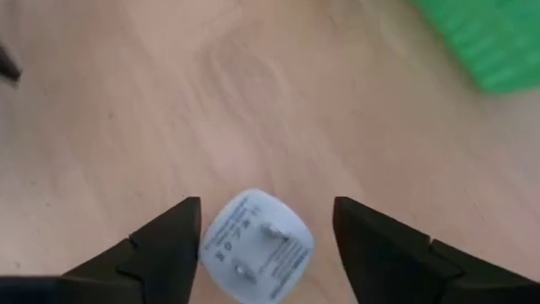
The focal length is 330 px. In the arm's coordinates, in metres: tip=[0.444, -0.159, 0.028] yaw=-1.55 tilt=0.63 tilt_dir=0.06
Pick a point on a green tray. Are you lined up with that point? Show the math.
Green tray: pixel (491, 6)
Going straight down, the gripper lands at: (263, 215)
Gap right in the picture ≈ 0.078 m
Gap up in the picture ≈ 0.067 m
Picture right, in the arm's axes = (cos(yaw), sin(yaw)) = (cos(-1.55), sin(-1.55)) = (0.021, -1.000)
Picture up, in the arm's axes = (-sin(yaw), cos(yaw)) = (1.000, 0.021)
Move = gap right × picture right + gap up × picture up = 0.078 × (0.021, -1.000) + 0.067 × (1.000, 0.021) = (0.069, -0.077) m
New position = tip + move = (0.444, -0.159) + (0.069, -0.077) = (0.513, -0.236) m
Length of the move = √(0.069² + (-0.077)²) = 0.103 m
Lined up (within 0.02 m)? 0.103 ≥ 0.02, so no
